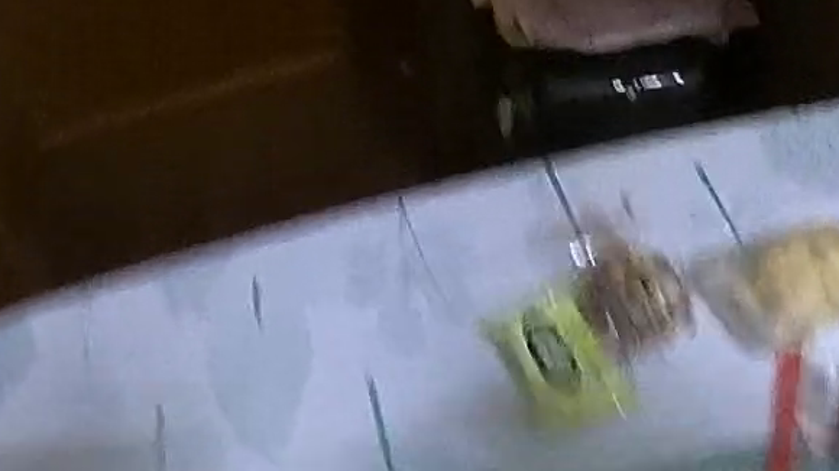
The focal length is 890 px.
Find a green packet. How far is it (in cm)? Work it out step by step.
Pixel: (569, 374)
Opposite edges: (527, 305), (597, 420)
Apparent size = sqrt((597 - 527)^2 + (420 - 305)^2) = 135 px
Real size: about 6.8 cm
Depth = focal length * real size / apparent size = 890 * 6.8 / 135 = 44.8 cm
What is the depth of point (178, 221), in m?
1.499
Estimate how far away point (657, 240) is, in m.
0.490
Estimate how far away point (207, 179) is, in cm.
143.8
